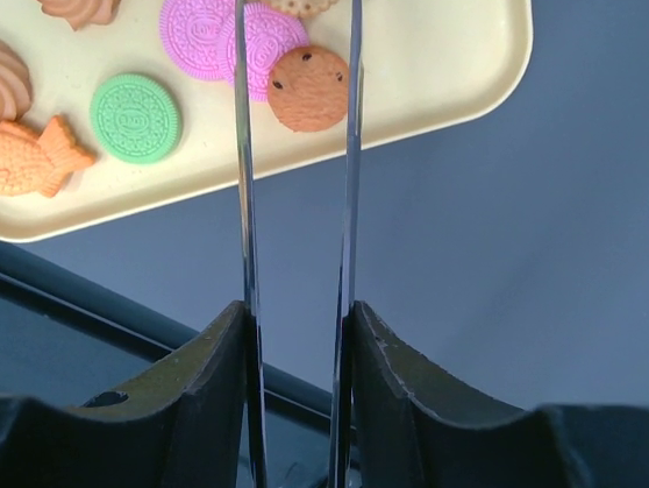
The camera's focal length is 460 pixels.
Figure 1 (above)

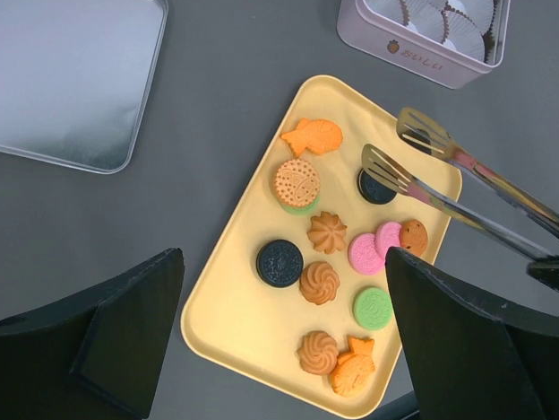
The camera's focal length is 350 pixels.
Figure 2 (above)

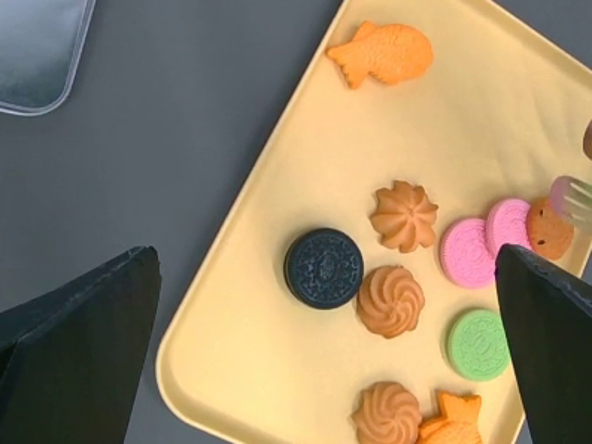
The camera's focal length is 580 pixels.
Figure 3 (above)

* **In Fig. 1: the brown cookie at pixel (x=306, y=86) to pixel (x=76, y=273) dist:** 17 cm.
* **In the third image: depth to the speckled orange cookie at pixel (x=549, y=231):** 36 cm.
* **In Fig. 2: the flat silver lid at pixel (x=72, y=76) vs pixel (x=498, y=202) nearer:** The flat silver lid at pixel (x=72, y=76).
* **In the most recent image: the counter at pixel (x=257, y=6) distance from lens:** 33 cm.
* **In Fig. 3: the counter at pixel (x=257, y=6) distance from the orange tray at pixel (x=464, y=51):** 14 cm.
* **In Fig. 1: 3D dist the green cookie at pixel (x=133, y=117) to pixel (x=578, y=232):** 26 cm.
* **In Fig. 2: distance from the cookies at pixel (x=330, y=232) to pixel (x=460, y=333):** 26 cm.
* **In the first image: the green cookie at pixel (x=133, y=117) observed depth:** 22 cm.
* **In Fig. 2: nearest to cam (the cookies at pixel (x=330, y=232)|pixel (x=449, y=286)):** Pixel (x=449, y=286).
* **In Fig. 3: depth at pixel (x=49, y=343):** 10 cm.
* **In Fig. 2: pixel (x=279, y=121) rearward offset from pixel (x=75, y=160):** 6 cm.
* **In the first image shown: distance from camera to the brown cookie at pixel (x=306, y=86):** 22 cm.
